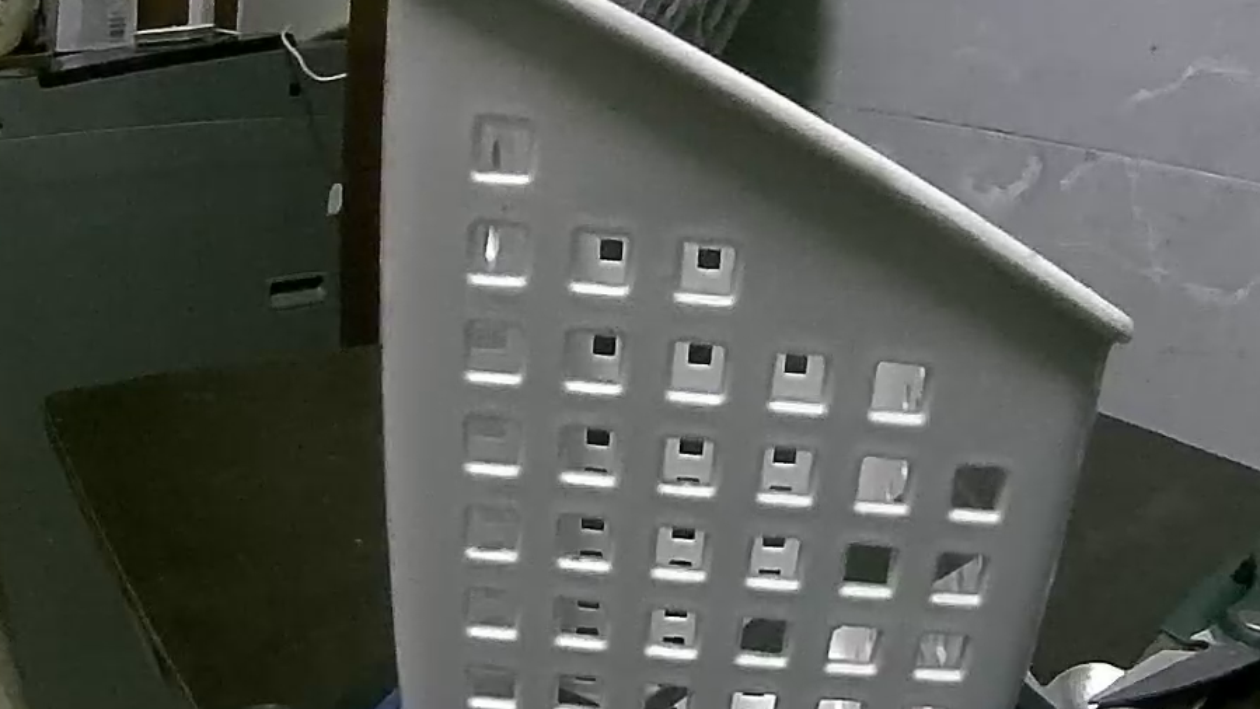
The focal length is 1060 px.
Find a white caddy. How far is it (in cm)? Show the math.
Position in the image: (729, 516)
Endpoints: (386, 435), (1091, 425)
Size in pixels = √((1091 - 386)² + (435 - 425)²) = 705 px
True size ≈ 7.1 cm
Depth = focal length · true size / size in pixels = 1060 · 7.1 / 705 = 10.7 cm
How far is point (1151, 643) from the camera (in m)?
0.315
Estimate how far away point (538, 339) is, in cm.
10.0
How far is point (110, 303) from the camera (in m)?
0.984
